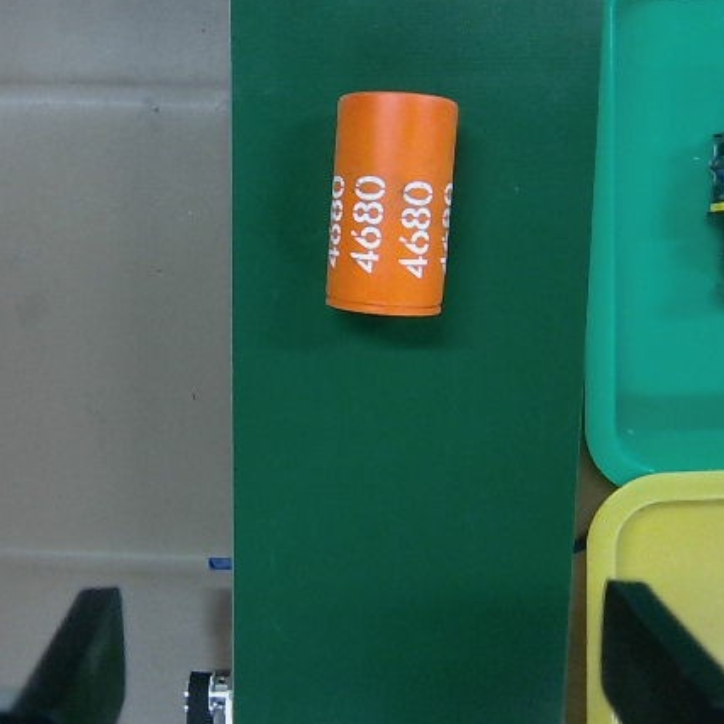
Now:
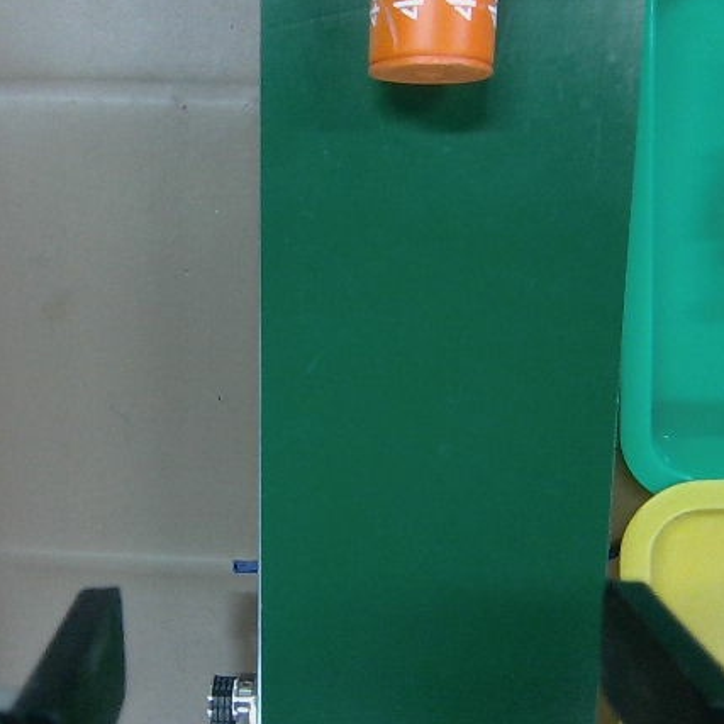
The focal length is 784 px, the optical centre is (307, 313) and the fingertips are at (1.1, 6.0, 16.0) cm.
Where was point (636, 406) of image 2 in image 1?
[600, 400]
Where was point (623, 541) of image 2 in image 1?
[588, 534]
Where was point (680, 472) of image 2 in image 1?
[644, 464]
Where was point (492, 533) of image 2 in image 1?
[461, 532]
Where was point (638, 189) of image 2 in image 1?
[599, 189]
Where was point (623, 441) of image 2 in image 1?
[587, 435]
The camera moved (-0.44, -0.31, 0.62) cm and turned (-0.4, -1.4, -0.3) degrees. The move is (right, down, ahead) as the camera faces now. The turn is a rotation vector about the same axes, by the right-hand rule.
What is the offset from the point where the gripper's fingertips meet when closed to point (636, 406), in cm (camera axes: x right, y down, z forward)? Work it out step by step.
In image 1: (600, 400)
Lens distortion: small
With the camera's turn undone = (600, 400) rotated by (0.4, 1.4, 0.3) degrees = (621, 397)
Disparity in x = 621 - 636 = -15 px
Pixels from centre = 621 - 307 = 314 px
Depth = (focal length * move right - pixels from centre * move ahead) / disparity = (784 * (-0.44) - 314 * 0.62) / (-15) = (-344.96 - 194.68) / (-15) = -539.64 / (-15) = 36.0 cm
Right of the camera = (x - centre x) * depth / focal length = (636 - 307) * 36.0 / 784 = 15.1 cm
Down from the camera = (y - centre y) * depth / focal length = (406 - 313) * 36.0 / 784 = 4.3 cm
From the fingertips = (right, down, depth) - fingertips = (15.1, 4.3, 36.0) - (1.1, 6.0, 16.0) = (14.0, -1.7, 20.0) cm
Between the fingers? no
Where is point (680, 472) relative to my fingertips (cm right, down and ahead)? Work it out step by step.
In image 1: (644, 464)
Lens distortion: small, but the parallax is too slight for a reliable depth
Estimated depth ≈ 36.7 cm
Right of the camera = (x - centre x) * depth / focal length = (680 - 307) * 36.7 / 784 = 17.5 cm
Down from the camera = (y - centre y) * depth / focal length = (472 - 313) * 36.7 / 784 = 7.4 cm
From the fingertips = (right, down, depth) - fingertips = (17.5, 7.4, 36.7) - (1.1, 6.0, 16.0) = (16.4, 1.4, 20.7) cm
Between the fingers? no
